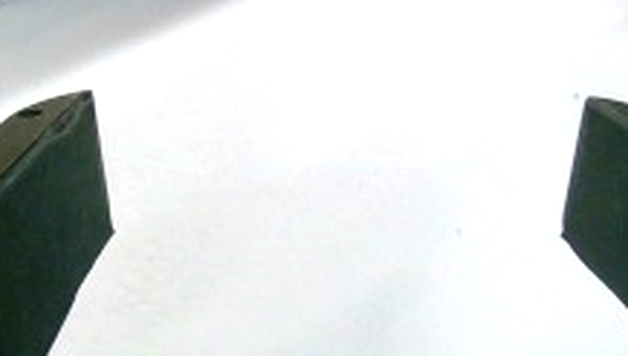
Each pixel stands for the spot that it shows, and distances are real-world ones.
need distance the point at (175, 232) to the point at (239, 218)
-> 1.9 cm
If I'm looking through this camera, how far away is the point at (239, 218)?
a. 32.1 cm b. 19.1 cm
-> b
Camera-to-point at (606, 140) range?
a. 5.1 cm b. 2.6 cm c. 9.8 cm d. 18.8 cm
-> c
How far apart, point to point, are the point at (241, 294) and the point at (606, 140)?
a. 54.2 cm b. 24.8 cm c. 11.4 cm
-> c
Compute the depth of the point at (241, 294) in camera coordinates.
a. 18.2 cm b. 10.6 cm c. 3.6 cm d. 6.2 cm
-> a
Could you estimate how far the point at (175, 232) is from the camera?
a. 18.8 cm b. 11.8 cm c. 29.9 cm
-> a
